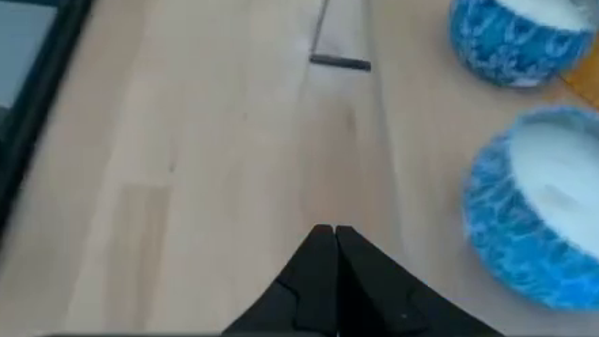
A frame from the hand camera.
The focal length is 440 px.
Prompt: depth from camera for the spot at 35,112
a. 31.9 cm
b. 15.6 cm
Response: a. 31.9 cm

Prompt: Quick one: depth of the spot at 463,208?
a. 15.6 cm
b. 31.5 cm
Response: a. 15.6 cm

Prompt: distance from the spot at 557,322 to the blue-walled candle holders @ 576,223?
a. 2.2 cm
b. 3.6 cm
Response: b. 3.6 cm

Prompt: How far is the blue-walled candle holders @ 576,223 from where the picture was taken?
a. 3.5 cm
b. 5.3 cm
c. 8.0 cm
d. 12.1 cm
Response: d. 12.1 cm

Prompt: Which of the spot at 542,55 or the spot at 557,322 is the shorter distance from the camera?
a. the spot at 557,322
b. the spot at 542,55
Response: a. the spot at 557,322

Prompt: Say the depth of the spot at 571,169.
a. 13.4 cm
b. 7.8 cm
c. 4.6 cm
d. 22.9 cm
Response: a. 13.4 cm

